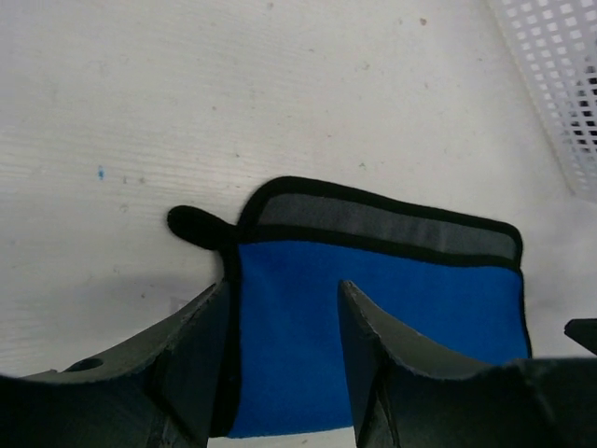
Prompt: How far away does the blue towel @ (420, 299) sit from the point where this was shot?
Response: Roughly 27.7cm from the viewpoint.

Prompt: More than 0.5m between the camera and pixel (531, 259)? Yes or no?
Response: No

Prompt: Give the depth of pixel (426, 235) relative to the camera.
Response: 28.5cm.

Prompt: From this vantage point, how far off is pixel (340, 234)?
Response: Around 24.3cm.

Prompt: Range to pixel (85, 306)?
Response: 17.2cm, roughly.

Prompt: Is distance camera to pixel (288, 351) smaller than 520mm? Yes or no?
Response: Yes

